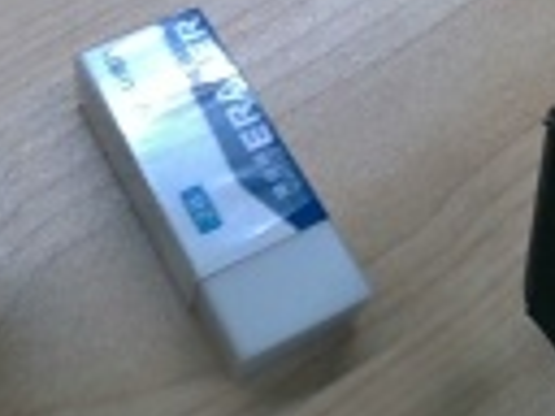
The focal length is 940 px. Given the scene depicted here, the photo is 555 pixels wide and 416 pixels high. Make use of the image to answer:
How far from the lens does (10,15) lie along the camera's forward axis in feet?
0.420

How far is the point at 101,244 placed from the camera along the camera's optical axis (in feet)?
0.385

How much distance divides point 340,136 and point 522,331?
33 millimetres

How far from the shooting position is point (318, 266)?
10.9 cm

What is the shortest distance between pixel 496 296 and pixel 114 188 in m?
0.049

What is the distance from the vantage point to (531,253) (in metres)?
0.110

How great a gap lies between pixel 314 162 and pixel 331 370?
0.089ft

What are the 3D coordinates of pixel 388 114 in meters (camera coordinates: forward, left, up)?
(0.130, -0.014, 0.013)

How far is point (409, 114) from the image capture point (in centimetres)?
13.1

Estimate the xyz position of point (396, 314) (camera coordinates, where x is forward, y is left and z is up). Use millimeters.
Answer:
(120, -14, -13)

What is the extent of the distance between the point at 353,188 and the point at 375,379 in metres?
0.024

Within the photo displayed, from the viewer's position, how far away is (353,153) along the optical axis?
0.127 m

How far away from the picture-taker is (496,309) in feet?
0.400

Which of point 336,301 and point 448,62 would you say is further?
point 448,62

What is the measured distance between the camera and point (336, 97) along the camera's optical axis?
0.427 feet

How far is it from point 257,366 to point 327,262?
0.55 inches

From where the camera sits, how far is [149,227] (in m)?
0.115

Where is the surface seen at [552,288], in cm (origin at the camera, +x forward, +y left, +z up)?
(9.9, -2.7, -0.8)
